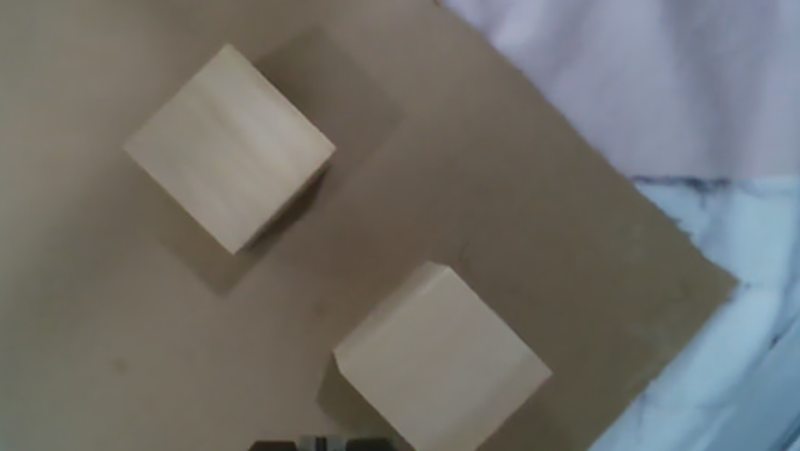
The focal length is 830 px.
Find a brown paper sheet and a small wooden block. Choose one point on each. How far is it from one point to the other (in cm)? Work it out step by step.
Brown paper sheet: at (124, 346), depth ≈ 38.1 cm
Small wooden block: at (230, 148), depth ≈ 32.5 cm
Offset across the image ≈ 10.3 cm
Depth offset = 38.1 - 32.5 = 5.6 cm
Distance = √(offset across the image² + depth offset²) = √(10.3² + 5.6²) = 11.7 cm
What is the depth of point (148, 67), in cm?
38.4
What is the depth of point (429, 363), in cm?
32.5
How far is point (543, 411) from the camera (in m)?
0.390
